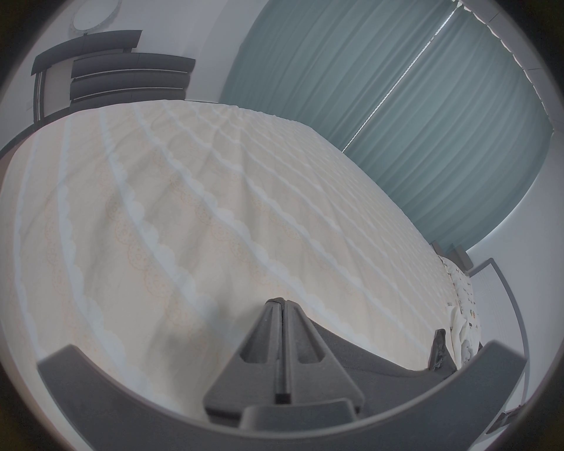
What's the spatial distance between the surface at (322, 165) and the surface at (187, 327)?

529 mm

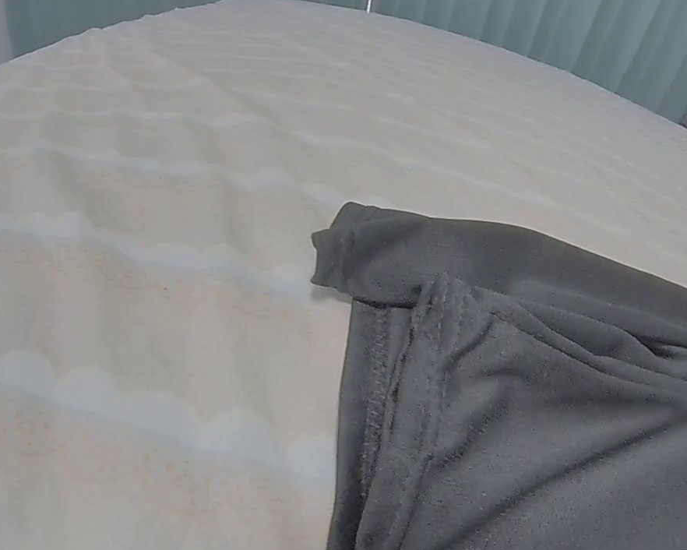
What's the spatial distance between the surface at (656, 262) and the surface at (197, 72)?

459 mm

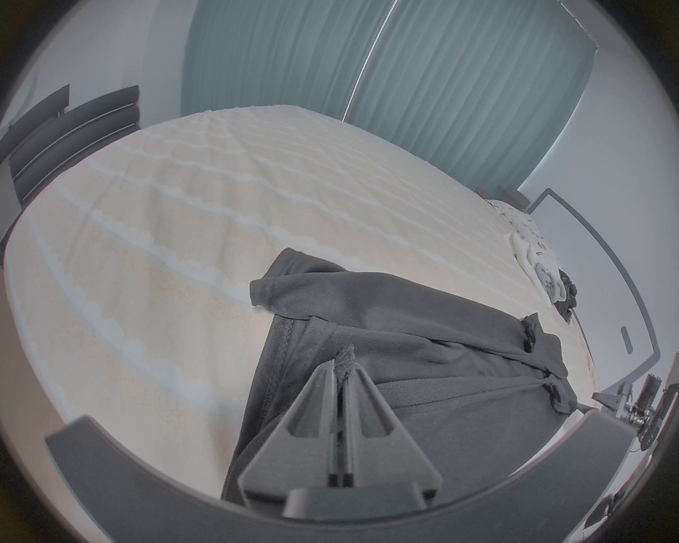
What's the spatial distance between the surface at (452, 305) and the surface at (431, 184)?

611 mm

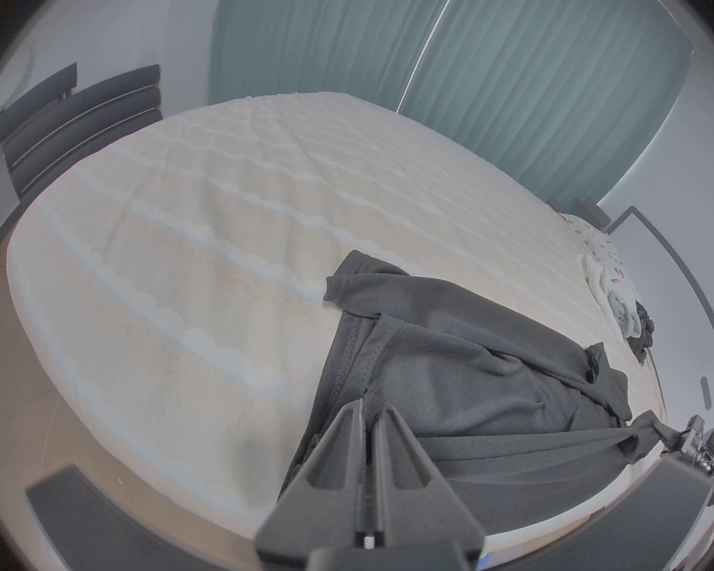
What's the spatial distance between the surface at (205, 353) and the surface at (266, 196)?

182 mm

